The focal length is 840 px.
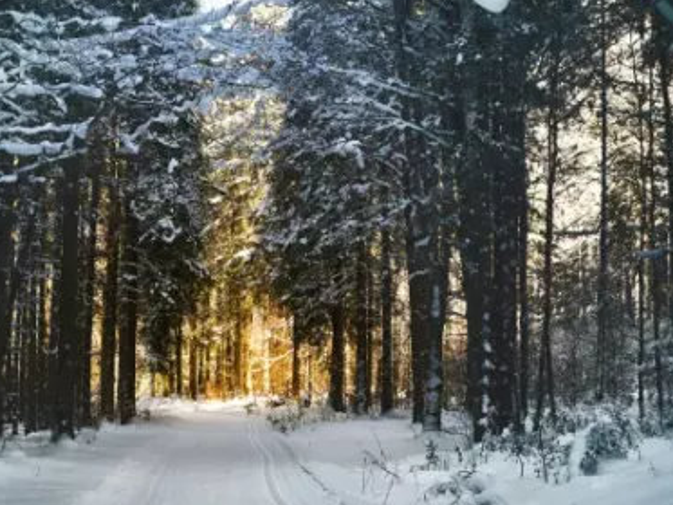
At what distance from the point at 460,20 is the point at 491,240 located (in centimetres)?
435

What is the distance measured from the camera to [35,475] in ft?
43.0

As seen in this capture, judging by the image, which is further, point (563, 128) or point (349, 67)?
point (563, 128)

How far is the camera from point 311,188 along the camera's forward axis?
952 inches

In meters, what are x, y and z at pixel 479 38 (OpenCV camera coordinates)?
(2.47, -3.75, 15.00)

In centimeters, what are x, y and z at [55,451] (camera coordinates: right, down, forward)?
(-578, 411, 1669)

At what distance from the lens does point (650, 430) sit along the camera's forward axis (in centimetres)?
1262

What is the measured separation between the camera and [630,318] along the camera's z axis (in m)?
31.8

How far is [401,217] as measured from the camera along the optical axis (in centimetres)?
2117

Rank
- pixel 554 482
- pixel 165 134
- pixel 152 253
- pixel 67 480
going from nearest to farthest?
pixel 554 482
pixel 67 480
pixel 165 134
pixel 152 253

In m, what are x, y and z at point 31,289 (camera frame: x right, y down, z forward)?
(-9.78, 1.19, 26.00)

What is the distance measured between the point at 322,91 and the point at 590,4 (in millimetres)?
5586

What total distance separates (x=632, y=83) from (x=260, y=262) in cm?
1618

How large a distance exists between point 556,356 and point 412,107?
152 feet

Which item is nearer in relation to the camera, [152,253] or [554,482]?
[554,482]

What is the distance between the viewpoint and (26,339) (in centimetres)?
2908

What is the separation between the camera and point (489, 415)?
15527 millimetres

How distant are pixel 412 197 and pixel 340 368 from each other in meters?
13.4

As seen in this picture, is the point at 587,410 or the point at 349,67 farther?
the point at 587,410

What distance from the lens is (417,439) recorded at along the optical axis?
60.4ft

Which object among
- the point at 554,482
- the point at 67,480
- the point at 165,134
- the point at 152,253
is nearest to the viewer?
the point at 554,482

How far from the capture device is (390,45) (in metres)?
18.6

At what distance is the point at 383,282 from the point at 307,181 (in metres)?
5.04
